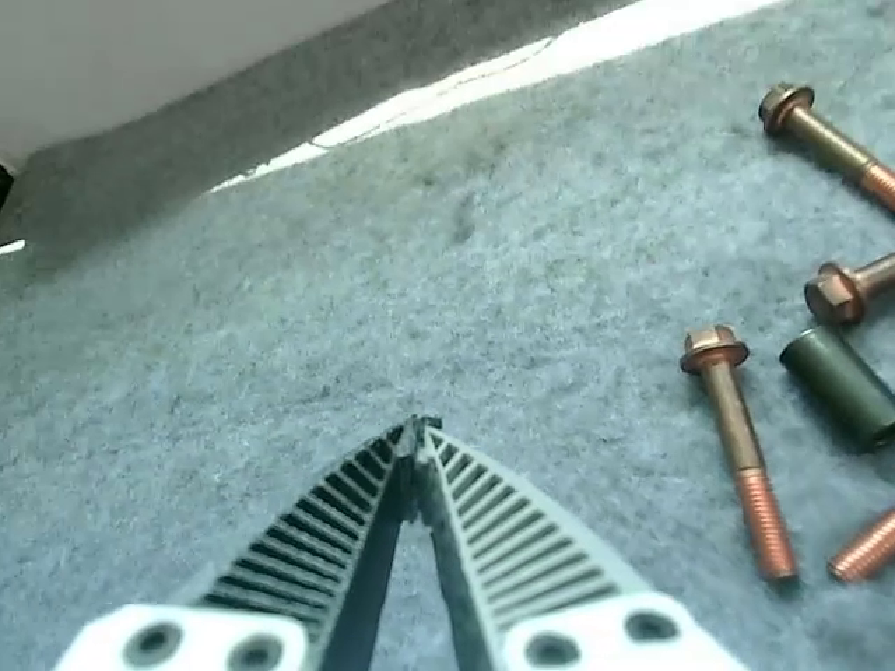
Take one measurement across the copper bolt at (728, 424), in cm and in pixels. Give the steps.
Physical size ≈ 7.4 cm
Endpoints: (707, 328), (763, 575)
Size in pixels = √((763 − 707)² + (575 − 328)²) = 253 px
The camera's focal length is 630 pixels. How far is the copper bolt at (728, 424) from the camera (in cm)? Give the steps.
Distance from the camera = focal length × physical size / size in pixels = 630 × 7.4 / 253 = 18.4 cm
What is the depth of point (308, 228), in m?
0.339
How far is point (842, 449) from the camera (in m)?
0.183
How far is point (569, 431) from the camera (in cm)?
22.0
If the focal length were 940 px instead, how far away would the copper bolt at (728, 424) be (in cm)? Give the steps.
Distance from the camera = focal length × physical size / size in pixels = 940 × 7.4 / 253 = 27.5 cm
